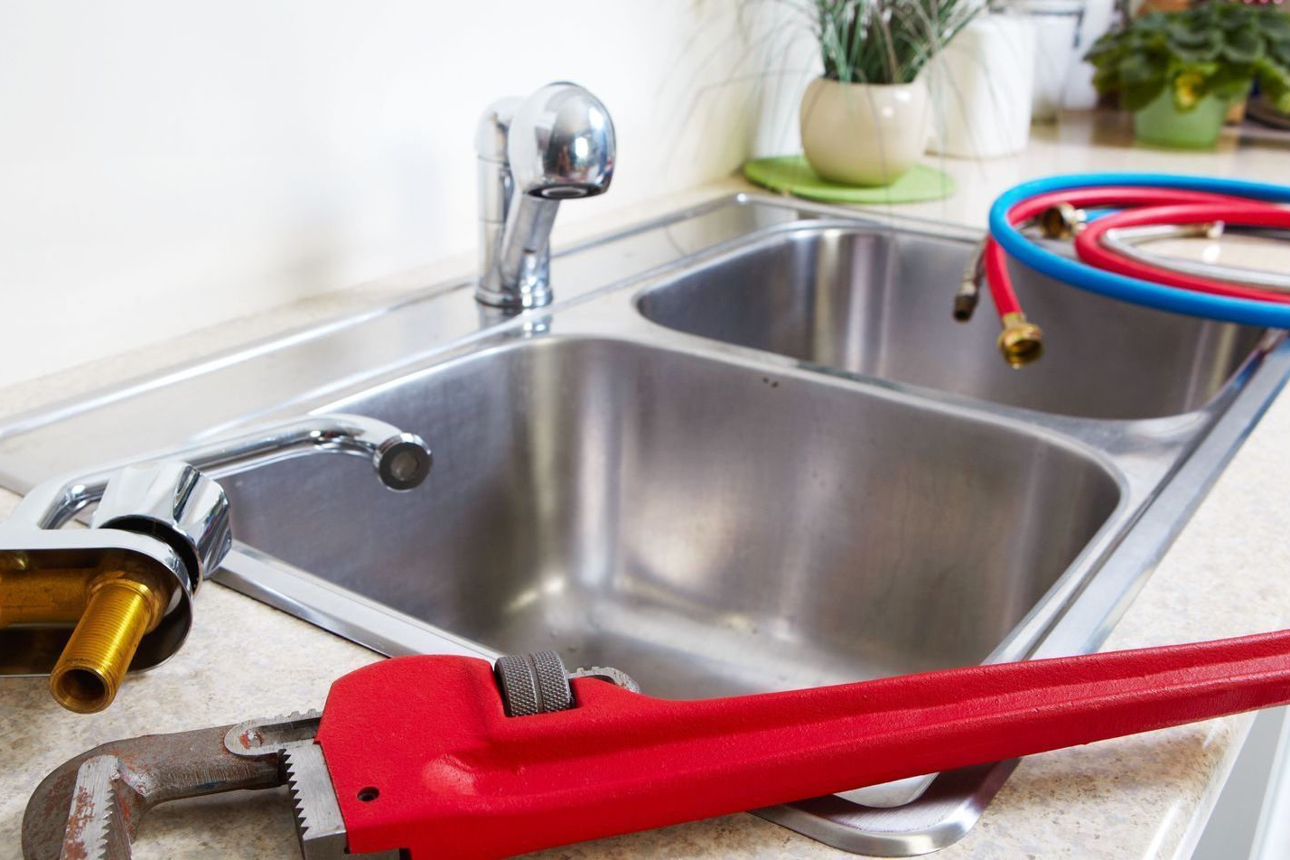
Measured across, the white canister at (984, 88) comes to 0.11 m.
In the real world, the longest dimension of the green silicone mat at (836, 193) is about 0.20 m.
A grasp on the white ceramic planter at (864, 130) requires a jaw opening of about 0.11 m.
